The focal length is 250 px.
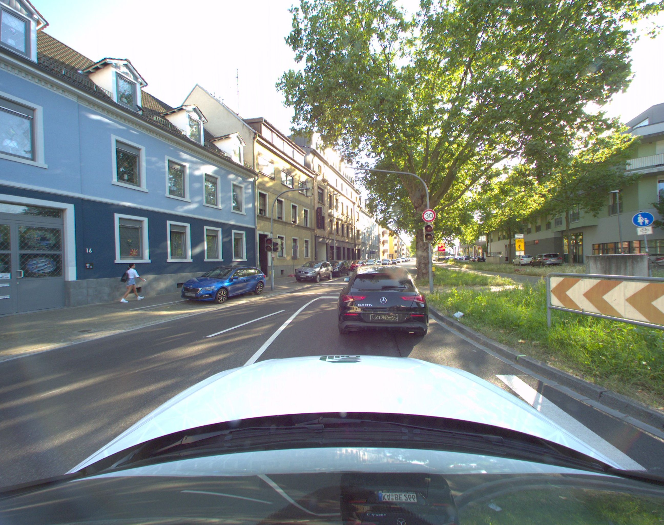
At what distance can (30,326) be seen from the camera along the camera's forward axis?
6678 mm

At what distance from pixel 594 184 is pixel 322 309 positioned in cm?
2786

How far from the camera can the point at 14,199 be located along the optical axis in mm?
8016

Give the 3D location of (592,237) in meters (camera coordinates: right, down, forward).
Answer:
(29.35, -2.63, 28.49)

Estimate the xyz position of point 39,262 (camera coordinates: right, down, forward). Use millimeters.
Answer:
(-10402, 53, 8698)

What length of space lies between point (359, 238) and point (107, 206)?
39982 millimetres

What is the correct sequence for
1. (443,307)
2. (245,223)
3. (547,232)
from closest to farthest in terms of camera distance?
1. (443,307)
2. (245,223)
3. (547,232)

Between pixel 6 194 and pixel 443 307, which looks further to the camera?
pixel 6 194

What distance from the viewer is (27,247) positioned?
27.7 ft

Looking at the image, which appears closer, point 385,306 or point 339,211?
point 385,306

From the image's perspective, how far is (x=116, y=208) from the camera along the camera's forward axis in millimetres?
10672

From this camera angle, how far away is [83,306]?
9372 mm

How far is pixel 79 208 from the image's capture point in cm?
949

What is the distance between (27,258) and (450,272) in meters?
24.4

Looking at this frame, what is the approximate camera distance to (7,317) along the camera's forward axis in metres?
7.65

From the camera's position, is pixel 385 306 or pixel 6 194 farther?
pixel 6 194

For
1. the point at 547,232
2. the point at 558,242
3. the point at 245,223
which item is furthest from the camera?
the point at 547,232

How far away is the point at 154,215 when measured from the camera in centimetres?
1213

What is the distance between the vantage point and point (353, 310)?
14.8 feet

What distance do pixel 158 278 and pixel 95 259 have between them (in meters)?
2.61

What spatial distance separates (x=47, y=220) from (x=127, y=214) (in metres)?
2.52

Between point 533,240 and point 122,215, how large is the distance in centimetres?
5545

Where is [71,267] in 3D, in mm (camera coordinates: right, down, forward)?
(-9900, 230, 9285)
